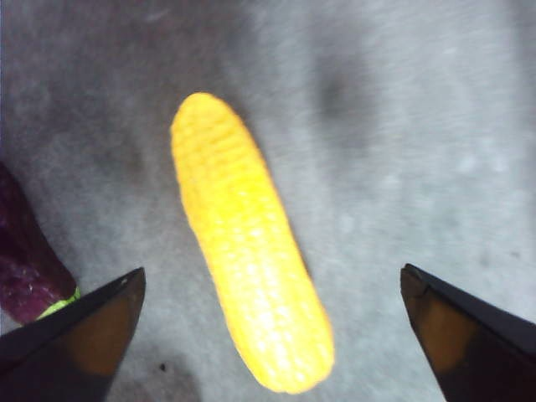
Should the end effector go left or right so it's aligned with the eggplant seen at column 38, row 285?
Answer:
The answer is left.
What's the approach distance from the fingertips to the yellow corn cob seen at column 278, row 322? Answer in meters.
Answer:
Approx. 0.015 meters.
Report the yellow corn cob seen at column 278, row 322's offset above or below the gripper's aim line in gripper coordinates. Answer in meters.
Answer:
Go 0.030 meters down.
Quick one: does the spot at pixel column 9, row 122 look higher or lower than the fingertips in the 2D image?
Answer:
In the 2D image, the spot at pixel column 9, row 122 appears higher than the fingertips.
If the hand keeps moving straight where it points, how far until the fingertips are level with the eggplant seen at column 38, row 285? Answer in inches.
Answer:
Something like 0.3 inches.
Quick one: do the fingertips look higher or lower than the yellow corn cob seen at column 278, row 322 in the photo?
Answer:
In the photo, the fingertips appear higher than the yellow corn cob seen at column 278, row 322.
